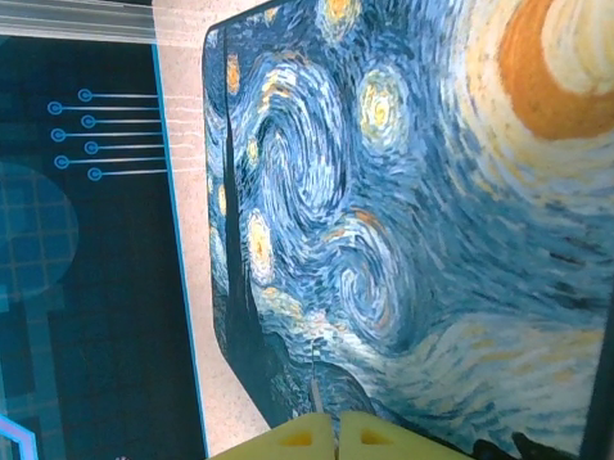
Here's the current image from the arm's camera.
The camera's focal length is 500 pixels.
- For this image, determine the depth of pixel [204, 341]. Tell me briefly.
- Maybe 59.0 cm.
- For this image, determine the depth of pixel [325, 129]. Tell me briefly.
- Maybe 10.5 cm.
- For this image, determine the depth of pixel [475, 72]. Tell me briefly.
- Maybe 6.6 cm.
- For this image, determine the depth of pixel [329, 221]. Tell me briefly.
- Maybe 10.8 cm.
- For this image, determine the depth of pixel [144, 48]. Tell me briefly.
- Maybe 75.2 cm.
